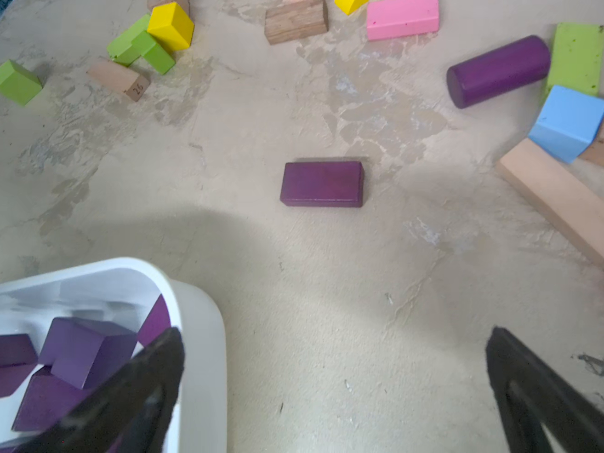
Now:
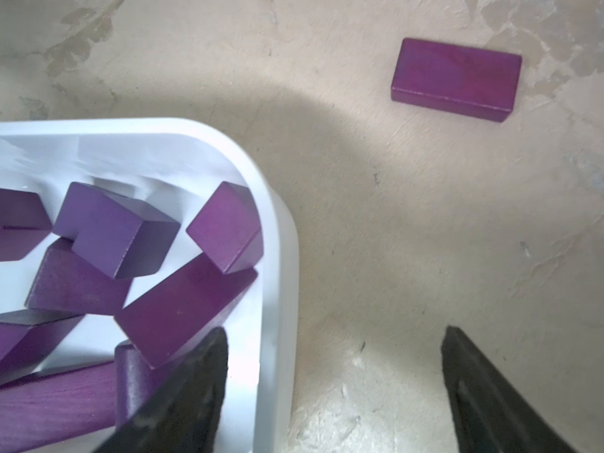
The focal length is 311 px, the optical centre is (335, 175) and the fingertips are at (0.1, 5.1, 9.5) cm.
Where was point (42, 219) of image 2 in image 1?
[30, 353]
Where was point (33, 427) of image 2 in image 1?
out of view
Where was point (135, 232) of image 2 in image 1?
[98, 347]
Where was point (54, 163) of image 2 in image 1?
[41, 305]
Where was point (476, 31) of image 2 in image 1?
[338, 147]
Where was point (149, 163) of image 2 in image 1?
[112, 290]
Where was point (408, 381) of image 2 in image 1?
[318, 429]
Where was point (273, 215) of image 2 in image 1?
[179, 317]
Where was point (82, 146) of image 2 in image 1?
[62, 287]
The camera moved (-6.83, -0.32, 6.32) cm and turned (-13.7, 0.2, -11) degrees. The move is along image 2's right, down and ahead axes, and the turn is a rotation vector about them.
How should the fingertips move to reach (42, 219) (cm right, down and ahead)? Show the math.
In image 1: (30, 353)
Lens distortion: small, but non-square pixels can throw off triangulation
Estimated depth ~ 19.3 cm
Right of the camera ~ -18.3 cm
Down from the camera ~ 2.5 cm
Offset = (right, down, depth) - fingertips = (-18.3, 2.5, 19.3) - (0.1, 5.1, 9.5) = (-18.4, -2.6, 9.8) cm
Between the fingers? no
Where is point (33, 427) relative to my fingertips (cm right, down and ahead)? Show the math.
In image 1: out of view, so can't triangulate
Estimated depth ~ 15.6 cm
Right of the camera ~ -15.3 cm
Down from the camera ~ 11.8 cm
Offset = (right, down, depth) - fingertips = (-15.3, 11.8, 15.6) - (0.1, 5.1, 9.5) = (-15.4, 6.7, 6.1) cm
Between the fingers? no
